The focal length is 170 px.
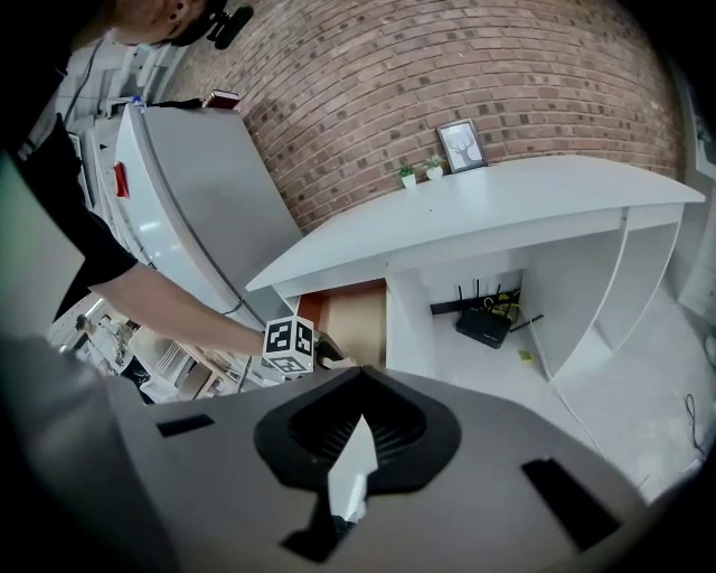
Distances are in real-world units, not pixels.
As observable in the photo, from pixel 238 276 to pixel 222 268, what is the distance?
2.66 inches

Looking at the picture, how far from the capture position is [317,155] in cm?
66.7

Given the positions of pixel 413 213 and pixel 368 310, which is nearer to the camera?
pixel 413 213

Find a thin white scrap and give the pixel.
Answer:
(354, 469)

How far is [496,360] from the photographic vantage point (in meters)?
0.67

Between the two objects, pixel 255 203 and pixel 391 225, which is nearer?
pixel 391 225

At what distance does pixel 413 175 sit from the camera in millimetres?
584

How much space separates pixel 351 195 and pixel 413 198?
1.461 feet

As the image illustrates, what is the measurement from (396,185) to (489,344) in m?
0.90

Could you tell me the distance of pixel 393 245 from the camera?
22.1 cm

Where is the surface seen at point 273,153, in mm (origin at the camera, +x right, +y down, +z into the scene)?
(-462, -695, 688)

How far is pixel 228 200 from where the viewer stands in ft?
1.66

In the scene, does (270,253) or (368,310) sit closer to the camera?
(368,310)

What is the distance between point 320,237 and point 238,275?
0.34 meters

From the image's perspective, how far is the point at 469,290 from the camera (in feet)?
2.79

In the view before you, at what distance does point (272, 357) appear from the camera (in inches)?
9.67

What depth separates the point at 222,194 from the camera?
0.48 metres

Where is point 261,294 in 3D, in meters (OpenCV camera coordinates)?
(-0.391, 0.028, 0.599)
